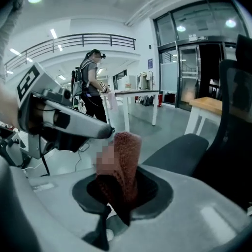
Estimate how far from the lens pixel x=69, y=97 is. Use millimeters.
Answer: 130 millimeters
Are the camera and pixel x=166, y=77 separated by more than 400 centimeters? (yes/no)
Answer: no
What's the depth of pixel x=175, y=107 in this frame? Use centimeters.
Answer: 271.7 centimeters
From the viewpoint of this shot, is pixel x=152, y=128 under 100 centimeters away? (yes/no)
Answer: no
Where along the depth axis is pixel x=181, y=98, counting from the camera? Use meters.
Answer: 2.450 meters
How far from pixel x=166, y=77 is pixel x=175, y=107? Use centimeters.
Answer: 127.9 centimeters
